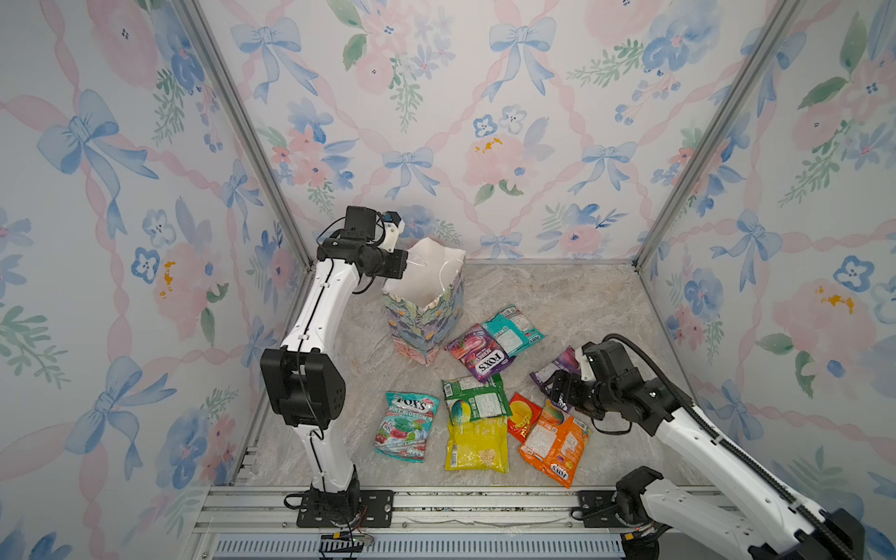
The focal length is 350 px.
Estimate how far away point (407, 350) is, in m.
0.957
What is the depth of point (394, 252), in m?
0.775
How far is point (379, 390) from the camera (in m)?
0.932
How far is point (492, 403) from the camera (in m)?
0.875
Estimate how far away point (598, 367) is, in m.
0.626
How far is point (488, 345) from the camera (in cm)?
99.4
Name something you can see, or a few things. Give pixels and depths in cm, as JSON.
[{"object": "teal red Fox's candy bag", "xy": [408, 422], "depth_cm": 84.5}, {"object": "pink berry candy bag", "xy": [476, 350], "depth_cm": 97.6}, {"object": "teal mint candy bag", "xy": [512, 329], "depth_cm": 102.5}, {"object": "green lime candy bag", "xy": [468, 399], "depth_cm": 87.8}]
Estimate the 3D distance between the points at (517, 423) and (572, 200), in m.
0.684
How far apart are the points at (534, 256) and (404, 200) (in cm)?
50.1
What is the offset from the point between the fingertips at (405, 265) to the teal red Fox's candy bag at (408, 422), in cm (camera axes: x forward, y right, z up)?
-3.4, 1.1, -38.4
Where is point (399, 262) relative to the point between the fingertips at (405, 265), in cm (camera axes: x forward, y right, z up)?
-10.9, 0.3, -0.4
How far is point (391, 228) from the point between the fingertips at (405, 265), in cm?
11.9
